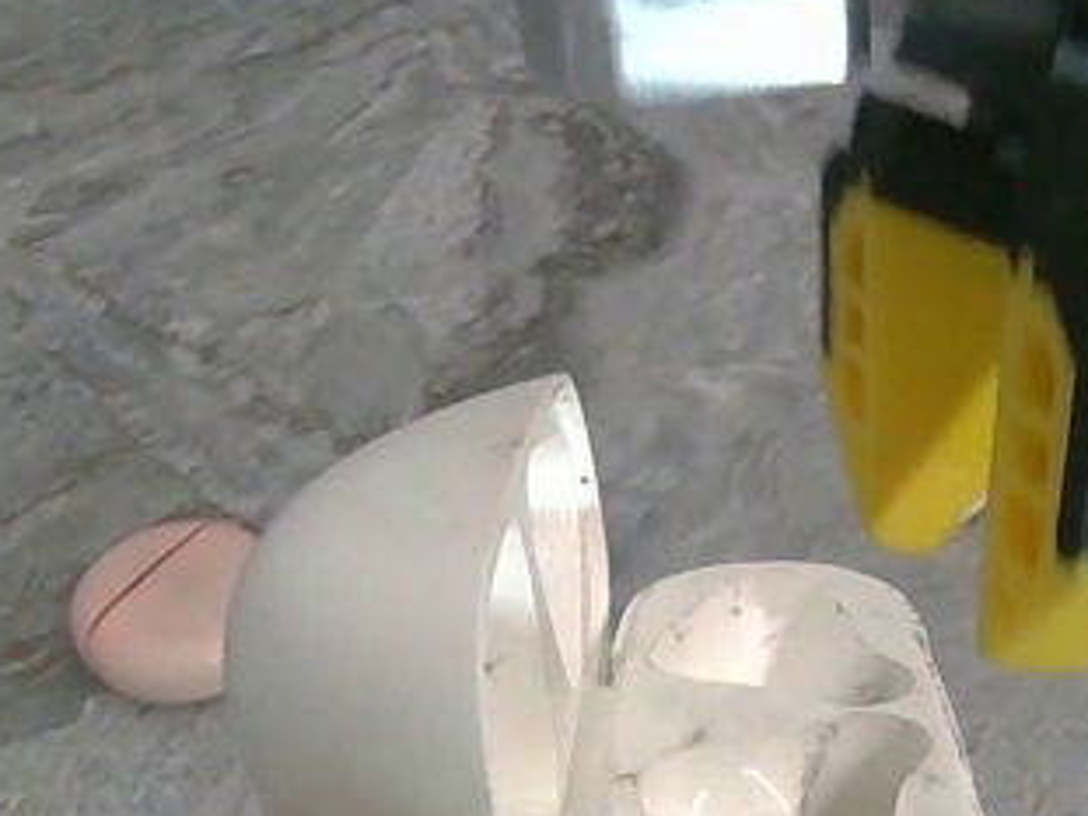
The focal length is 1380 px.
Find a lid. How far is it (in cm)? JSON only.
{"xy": [418, 618], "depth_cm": 5.8}
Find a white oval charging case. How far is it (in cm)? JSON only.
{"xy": [736, 768], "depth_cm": 6.1}
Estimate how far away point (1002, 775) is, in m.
0.337
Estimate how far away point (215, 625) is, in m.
0.319
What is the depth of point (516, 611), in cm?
6.0
